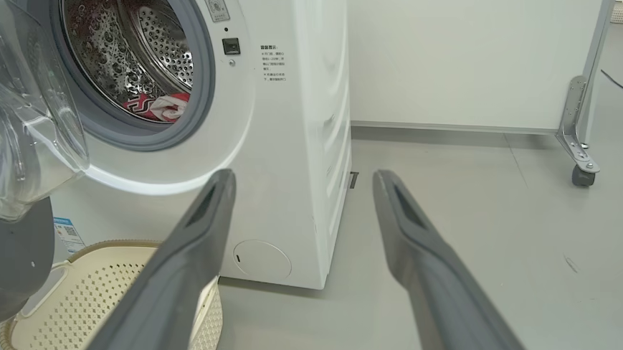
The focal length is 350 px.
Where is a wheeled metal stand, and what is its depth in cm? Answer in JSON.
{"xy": [585, 171], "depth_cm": 80.7}
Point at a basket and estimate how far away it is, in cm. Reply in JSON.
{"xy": [46, 336], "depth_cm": 53.7}
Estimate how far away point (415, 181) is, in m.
0.932
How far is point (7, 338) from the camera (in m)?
0.458
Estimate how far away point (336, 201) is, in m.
0.724
